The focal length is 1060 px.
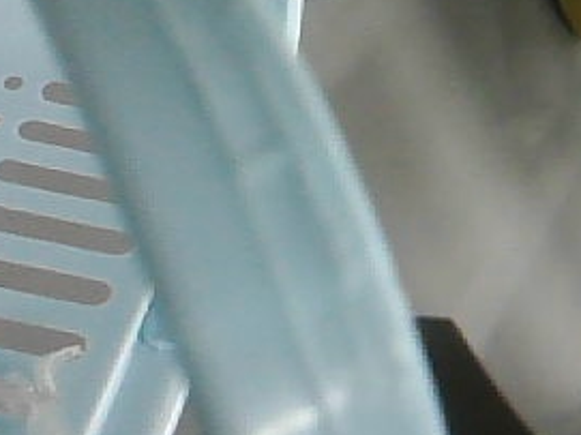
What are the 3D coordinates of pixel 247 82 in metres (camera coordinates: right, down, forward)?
(-0.003, -0.009, 0.073)

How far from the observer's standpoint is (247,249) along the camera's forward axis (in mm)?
70

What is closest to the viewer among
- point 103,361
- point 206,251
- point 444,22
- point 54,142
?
point 206,251

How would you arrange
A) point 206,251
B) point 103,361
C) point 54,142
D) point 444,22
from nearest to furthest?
point 206,251, point 103,361, point 54,142, point 444,22

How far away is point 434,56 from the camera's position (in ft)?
7.47

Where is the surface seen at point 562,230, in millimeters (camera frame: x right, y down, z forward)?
(662, 33, 2556)

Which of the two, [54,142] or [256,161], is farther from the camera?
[54,142]

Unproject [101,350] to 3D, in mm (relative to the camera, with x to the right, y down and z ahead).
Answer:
(-47, 33, 271)

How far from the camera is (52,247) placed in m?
0.29

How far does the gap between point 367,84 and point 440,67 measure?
307 mm

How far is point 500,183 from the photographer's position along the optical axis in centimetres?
236.9

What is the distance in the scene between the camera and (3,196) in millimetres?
302

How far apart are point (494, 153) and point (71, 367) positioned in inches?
86.15

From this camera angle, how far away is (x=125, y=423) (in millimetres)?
259

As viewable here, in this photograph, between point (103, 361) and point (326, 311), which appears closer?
point (326, 311)

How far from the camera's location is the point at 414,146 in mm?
2125

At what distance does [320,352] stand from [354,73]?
6.488 ft

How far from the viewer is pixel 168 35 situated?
0.07 metres

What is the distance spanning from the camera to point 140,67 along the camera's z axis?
7.2 centimetres

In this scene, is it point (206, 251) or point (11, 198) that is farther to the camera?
point (11, 198)

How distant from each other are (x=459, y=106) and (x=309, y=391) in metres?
2.29
